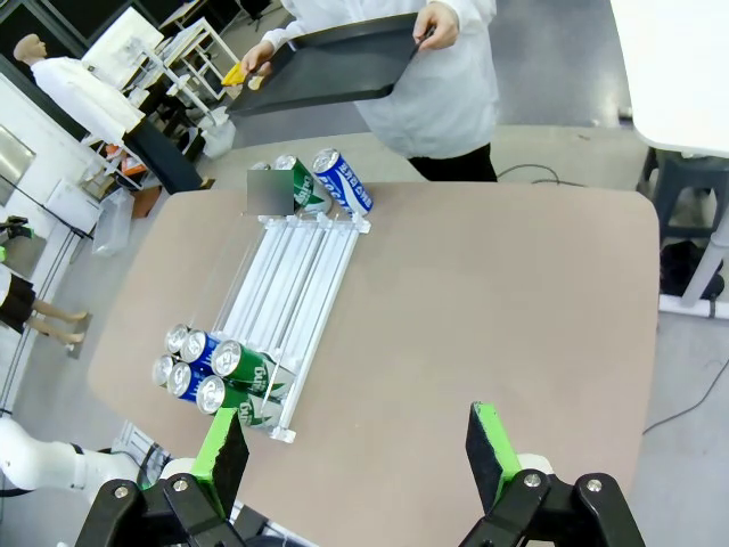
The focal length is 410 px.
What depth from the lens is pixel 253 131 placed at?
2.869 m

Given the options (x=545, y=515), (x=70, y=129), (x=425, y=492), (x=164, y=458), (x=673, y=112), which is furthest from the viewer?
(x=70, y=129)

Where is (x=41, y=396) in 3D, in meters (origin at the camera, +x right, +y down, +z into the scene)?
(-2.884, 0.988, 2.801)

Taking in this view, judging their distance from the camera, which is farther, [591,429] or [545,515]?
[591,429]

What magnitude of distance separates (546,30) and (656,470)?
2.436 meters

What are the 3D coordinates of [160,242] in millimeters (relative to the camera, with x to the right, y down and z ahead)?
(-546, -114, 1011)

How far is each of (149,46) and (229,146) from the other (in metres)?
1.027

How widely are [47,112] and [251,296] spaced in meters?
4.231

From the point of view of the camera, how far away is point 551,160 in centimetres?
165.4

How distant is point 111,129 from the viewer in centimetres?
190.8

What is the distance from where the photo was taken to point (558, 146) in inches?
65.74

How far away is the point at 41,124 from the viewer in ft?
10.041

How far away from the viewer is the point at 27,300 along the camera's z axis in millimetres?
2261

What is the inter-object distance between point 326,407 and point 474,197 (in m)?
0.396

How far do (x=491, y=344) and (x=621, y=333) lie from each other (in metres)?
0.173

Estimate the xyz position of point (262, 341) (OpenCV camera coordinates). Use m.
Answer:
(-0.175, 0.096, 0.689)

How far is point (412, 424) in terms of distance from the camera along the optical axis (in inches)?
20.56

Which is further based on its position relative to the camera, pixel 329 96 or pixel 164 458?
pixel 164 458

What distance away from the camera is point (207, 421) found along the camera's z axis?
2.222 ft

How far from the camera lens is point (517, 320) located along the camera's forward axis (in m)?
0.523

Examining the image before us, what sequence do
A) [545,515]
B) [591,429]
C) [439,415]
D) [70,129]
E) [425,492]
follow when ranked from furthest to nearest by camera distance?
[70,129], [439,415], [425,492], [591,429], [545,515]

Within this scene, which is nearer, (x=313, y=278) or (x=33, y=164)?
(x=313, y=278)

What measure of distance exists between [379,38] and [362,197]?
0.911 ft
